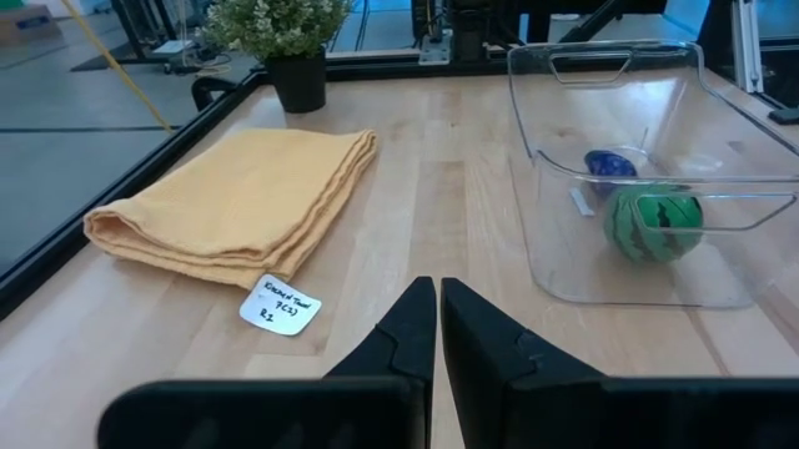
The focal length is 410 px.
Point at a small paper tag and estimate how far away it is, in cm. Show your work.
Position in the image: (279, 309)
Opposite edges: (268, 329), (291, 287)
Span in pixels = sqrt((291 - 268)^2 + (329 - 287)^2) = 48 px
Real span ≈ 3.4 cm
Distance = focal length * real span / span in pixels = 410 * 3.4 / 48 = 29.0 cm
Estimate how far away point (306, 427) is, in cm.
3.6
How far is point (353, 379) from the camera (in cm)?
3.6
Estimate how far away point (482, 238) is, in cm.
33.7
